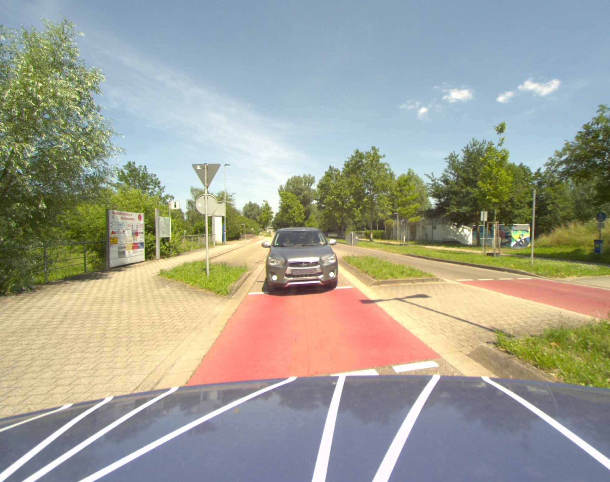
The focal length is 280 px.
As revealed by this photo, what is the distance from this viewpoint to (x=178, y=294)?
303 inches

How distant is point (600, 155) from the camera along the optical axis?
38.1 ft

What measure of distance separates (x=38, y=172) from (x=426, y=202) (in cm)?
6475

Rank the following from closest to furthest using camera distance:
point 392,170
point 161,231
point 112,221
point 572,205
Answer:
point 112,221, point 161,231, point 392,170, point 572,205

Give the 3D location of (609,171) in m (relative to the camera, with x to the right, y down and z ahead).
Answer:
(14.98, -3.42, 11.64)

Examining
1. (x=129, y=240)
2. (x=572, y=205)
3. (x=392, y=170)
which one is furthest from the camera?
(x=572, y=205)

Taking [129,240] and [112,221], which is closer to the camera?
[112,221]

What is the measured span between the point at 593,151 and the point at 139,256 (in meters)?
21.7

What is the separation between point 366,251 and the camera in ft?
64.6

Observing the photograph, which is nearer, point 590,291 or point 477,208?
point 590,291

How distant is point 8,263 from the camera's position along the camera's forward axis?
7.69 metres

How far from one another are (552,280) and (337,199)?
40.2 meters

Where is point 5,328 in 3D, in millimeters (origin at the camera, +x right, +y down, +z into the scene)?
(-4802, 1428, 5343)

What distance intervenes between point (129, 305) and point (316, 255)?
4.22 meters

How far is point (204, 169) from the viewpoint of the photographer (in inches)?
331

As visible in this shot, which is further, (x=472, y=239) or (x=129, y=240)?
(x=472, y=239)

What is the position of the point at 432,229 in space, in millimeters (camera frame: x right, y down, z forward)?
(17158, -1552, 34932)

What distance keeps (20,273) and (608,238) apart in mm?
27942

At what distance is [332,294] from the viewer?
7.14 m

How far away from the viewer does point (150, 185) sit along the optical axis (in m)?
52.2

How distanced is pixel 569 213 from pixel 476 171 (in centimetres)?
3598

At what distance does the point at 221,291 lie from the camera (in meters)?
7.32

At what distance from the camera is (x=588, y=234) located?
17276mm
